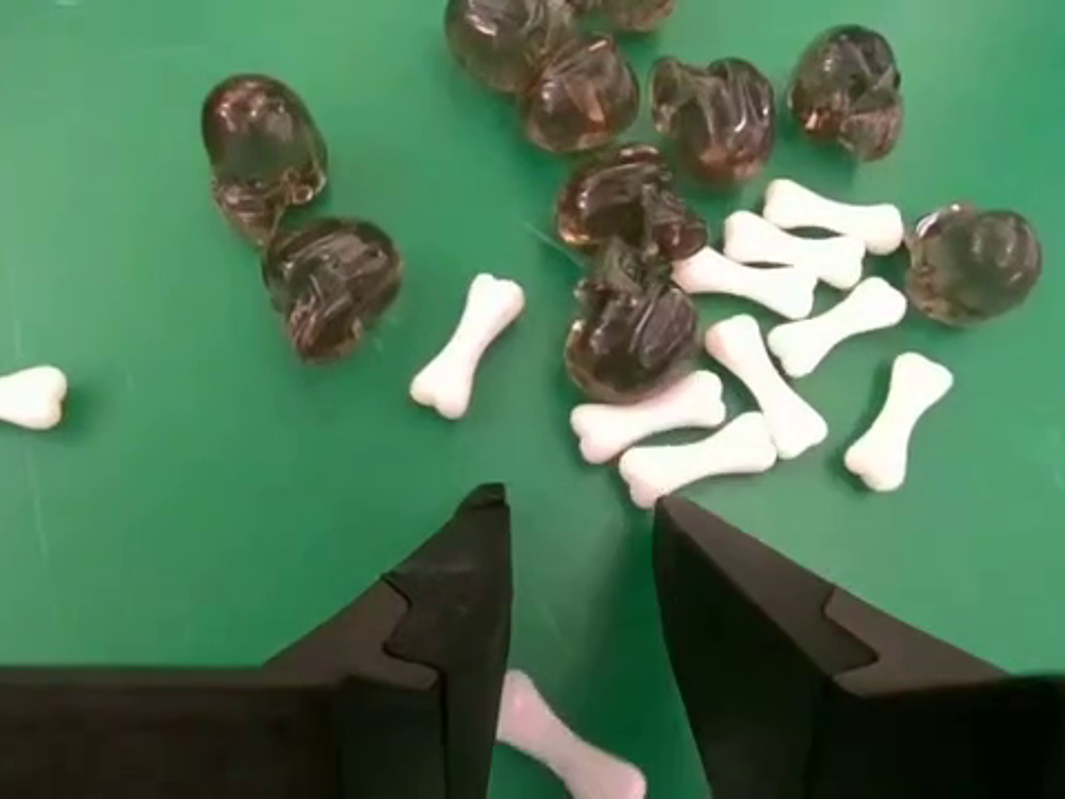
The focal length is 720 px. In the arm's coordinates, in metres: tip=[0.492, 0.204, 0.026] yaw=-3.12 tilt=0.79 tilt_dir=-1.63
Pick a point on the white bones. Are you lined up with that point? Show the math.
White bones: pixel (693, 409)
Where the gripper would land if it went straight down: (576, 536)
Gap right in the picture ≈ 0.019 m
Gap up in the picture ≈ 0.020 m
Picture right, in the arm's axes = (cos(yaw), sin(yaw)) = (cos(-3.12), sin(-3.12)) = (-1.000, -0.022)
Picture up, in the arm's axes = (-sin(yaw), cos(yaw)) = (0.022, -1.000)
Move = gap right × picture right + gap up × picture up = 0.019 × (-1.000, -0.022) + 0.020 × (0.022, -1.000) = (-0.019, -0.020) m
Goal = tip + move = (0.492, 0.204) + (-0.019, -0.020) = (0.473, 0.184) m
Length of the move = √((-0.019)² + (-0.020)²) = 0.028 m
Lined up (within 0.02 m)? 0.028 ≥ 0.02, so no
